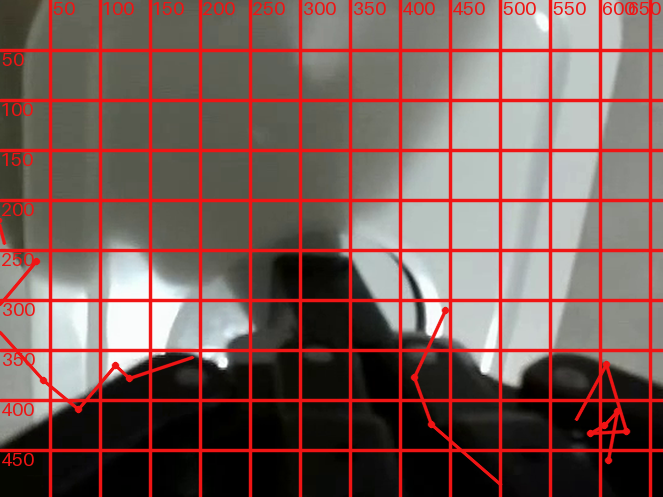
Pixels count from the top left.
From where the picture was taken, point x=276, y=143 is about 16.0 cm away.
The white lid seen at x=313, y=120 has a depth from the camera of 16.0 cm.
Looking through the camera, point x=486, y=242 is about 18.2 cm away.
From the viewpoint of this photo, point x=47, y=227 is 15.0 cm away.
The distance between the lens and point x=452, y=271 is 18.2 cm.
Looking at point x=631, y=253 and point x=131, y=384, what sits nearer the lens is point x=131, y=384.
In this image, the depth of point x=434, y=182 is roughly 17.3 cm.
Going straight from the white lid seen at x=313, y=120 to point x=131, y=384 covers 6.5 cm.
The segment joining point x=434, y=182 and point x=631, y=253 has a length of 27.0 cm.
